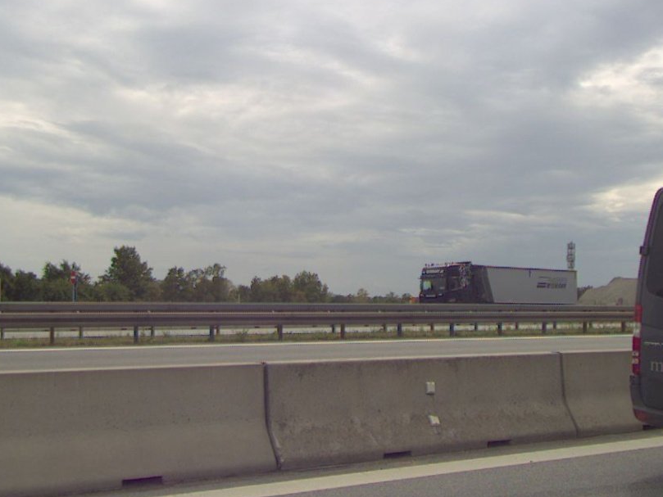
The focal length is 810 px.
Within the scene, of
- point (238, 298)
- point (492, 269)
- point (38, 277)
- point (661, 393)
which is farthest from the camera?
point (38, 277)

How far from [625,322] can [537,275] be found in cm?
86

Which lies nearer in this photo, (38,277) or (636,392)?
(636,392)

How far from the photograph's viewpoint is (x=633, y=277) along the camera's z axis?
17.9ft

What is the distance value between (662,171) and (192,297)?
18.2m

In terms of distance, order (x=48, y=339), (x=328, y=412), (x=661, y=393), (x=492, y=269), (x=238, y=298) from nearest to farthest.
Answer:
1. (x=661, y=393)
2. (x=328, y=412)
3. (x=48, y=339)
4. (x=238, y=298)
5. (x=492, y=269)

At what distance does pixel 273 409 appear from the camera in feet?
21.5

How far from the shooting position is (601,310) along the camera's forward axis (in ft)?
18.3

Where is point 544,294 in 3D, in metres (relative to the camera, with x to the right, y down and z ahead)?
(1.54, 0.33, 6.06)

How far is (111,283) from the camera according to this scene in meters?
75.1

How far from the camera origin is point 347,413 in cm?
699

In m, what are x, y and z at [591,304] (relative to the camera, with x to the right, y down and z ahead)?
(1.76, 0.38, 5.69)

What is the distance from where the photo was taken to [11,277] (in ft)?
196

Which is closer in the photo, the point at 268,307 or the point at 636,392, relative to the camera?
the point at 636,392

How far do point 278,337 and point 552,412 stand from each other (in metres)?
14.0

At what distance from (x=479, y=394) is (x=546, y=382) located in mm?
1936

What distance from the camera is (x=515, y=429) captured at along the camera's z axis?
7.84 m

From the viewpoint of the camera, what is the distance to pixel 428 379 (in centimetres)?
751

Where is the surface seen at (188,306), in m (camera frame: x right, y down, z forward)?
(-3.49, 1.36, 19.26)

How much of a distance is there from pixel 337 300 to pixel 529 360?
52.9 ft

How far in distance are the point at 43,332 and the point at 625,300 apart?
16.8m

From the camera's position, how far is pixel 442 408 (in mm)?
7531

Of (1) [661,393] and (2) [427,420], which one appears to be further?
(2) [427,420]
